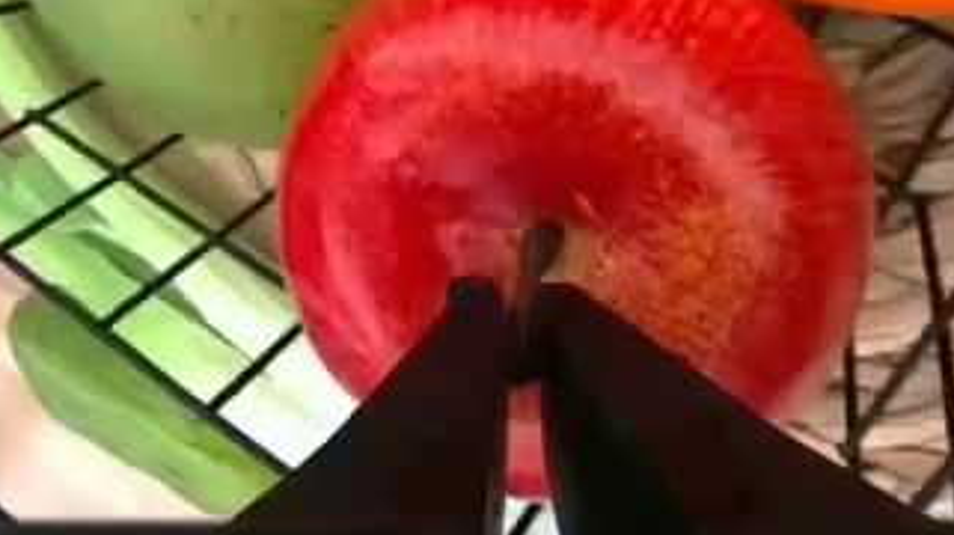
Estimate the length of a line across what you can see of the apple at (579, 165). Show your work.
True span ≈ 7.6 cm
Opposite edges: (284, 154), (869, 176)
Span in pixels = √((869 − 284)² + (176 − 154)²) = 585 px
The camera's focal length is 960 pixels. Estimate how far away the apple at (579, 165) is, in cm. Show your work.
Distance = focal length × true span / span in pixels = 960 × 7.6 / 585 = 12.5 cm
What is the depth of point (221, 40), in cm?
15.9
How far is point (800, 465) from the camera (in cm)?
6.4
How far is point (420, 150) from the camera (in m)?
0.12
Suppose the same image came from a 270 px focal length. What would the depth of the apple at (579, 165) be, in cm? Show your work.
Distance = focal length × true span / span in pixels = 270 × 7.6 / 585 = 3.5 cm
